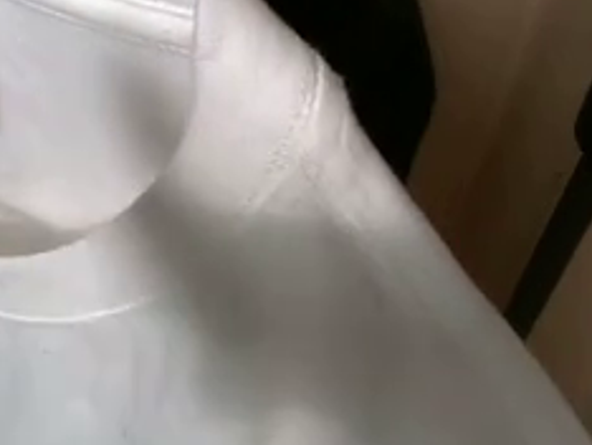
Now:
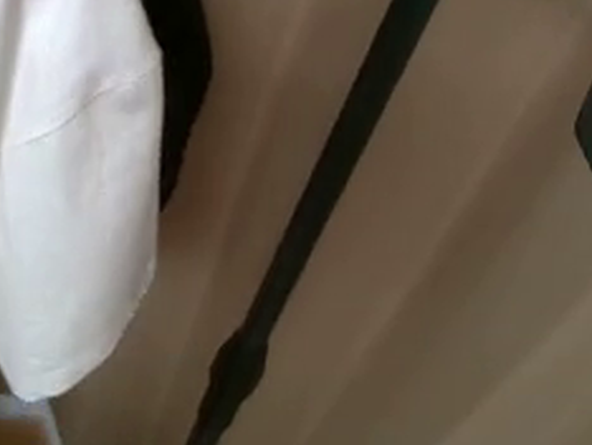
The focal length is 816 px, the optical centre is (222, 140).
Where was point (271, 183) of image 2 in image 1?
[500, 205]
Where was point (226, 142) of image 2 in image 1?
[450, 165]
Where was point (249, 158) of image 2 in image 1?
[475, 180]
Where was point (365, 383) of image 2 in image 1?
out of view
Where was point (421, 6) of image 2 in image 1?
out of view
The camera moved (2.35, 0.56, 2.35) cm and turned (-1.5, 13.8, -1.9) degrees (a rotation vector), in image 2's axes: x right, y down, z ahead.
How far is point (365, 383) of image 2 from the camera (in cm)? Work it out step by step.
Same point in image 1: out of view, so can't triangulate
Estimated depth ≈ 89.9 cm
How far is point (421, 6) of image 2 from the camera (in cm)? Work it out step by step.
Same point in image 1: out of view, so can't triangulate
Estimated depth ≈ 37.8 cm
